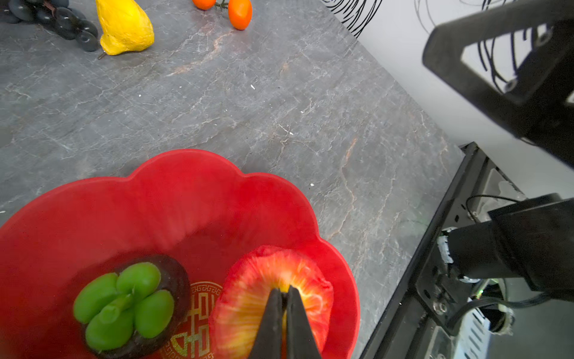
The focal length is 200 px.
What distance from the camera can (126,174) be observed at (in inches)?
7.78

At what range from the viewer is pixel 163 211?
177mm

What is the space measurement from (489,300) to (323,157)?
0.28 meters

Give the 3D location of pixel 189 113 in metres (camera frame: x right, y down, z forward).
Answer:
(-0.119, -0.080, 0.248)

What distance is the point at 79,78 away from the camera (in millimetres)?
220

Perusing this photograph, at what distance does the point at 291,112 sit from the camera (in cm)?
30.8

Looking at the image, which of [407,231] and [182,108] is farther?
[407,231]

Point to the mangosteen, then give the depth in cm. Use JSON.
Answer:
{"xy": [130, 304], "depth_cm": 11.4}

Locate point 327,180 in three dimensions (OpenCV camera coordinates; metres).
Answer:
(0.059, -0.002, 0.278)

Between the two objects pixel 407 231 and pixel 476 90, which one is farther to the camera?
pixel 407 231

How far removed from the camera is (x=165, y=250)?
181 mm

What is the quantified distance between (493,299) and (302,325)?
36.6cm

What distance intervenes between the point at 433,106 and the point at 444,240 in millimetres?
347

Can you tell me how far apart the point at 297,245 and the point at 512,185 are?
0.54 metres

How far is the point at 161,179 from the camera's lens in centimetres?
16.8

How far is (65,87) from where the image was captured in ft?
0.69

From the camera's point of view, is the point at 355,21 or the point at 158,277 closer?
the point at 158,277

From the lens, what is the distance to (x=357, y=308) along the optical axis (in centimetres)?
16.8
